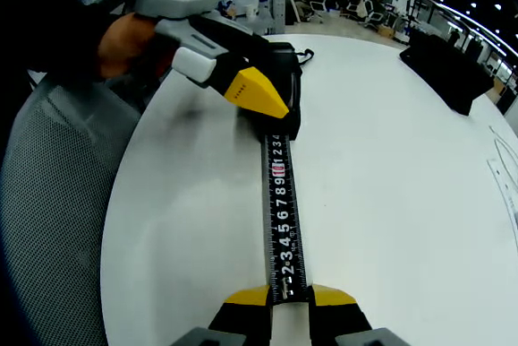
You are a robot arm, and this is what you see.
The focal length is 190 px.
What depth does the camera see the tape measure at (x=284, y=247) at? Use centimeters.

12.5 cm

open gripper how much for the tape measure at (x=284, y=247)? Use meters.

0.024 m

